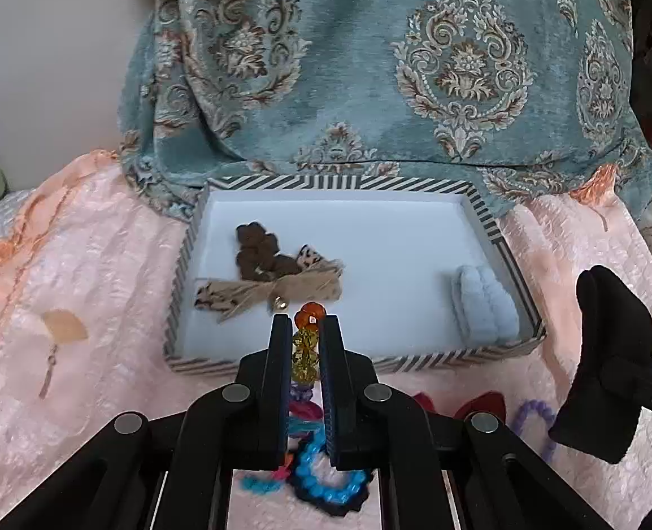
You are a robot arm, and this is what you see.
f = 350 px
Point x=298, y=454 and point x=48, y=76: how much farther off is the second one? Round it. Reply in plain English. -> Estimated 5 inches.
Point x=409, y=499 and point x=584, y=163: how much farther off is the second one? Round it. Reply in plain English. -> Estimated 17 inches.
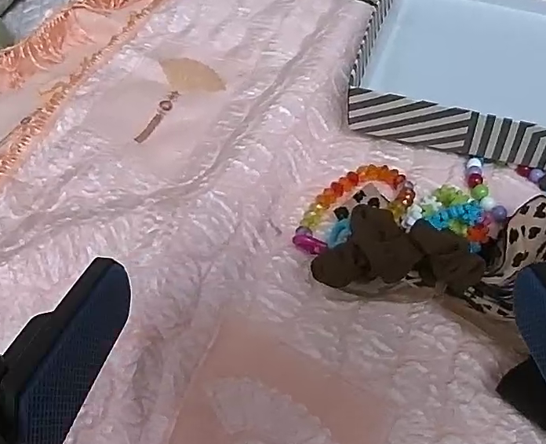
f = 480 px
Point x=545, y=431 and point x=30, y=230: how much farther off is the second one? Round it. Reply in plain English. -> Estimated 4 inches.
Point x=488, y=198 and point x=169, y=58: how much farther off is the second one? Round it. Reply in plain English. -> Estimated 5 inches.
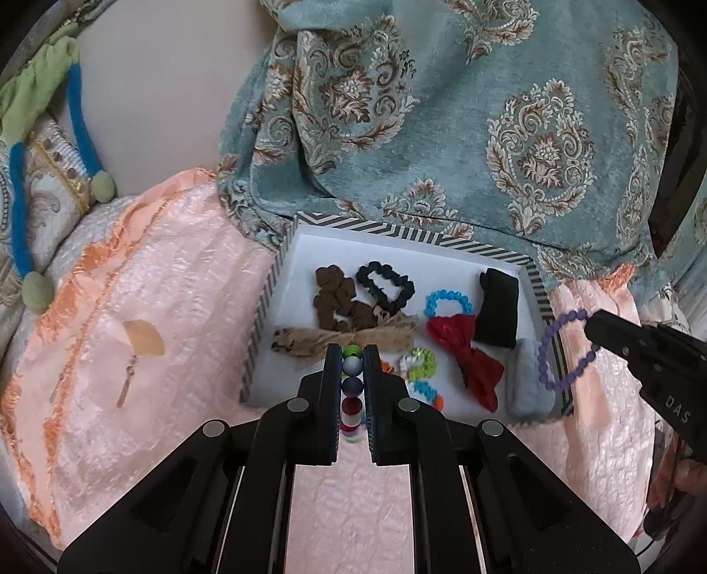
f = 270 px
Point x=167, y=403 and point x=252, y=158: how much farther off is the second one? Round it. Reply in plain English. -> Estimated 4 inches.
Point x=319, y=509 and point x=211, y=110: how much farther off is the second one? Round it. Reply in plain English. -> Estimated 7 inches.
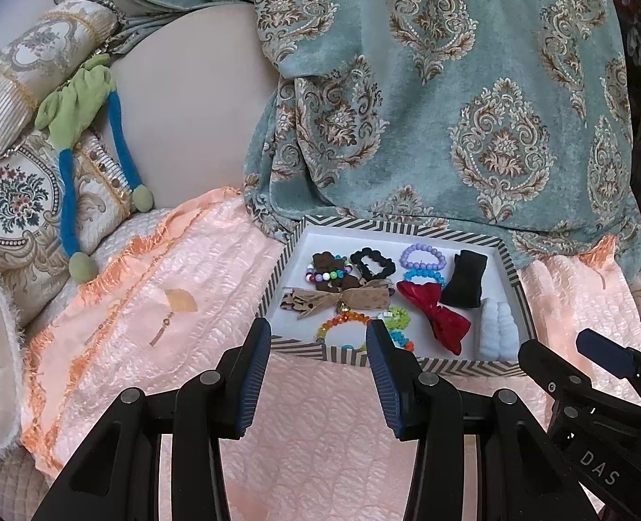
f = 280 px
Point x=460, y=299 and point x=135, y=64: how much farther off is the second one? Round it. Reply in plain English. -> Estimated 6 inches.
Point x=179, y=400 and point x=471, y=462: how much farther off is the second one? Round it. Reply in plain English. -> Estimated 4 inches.
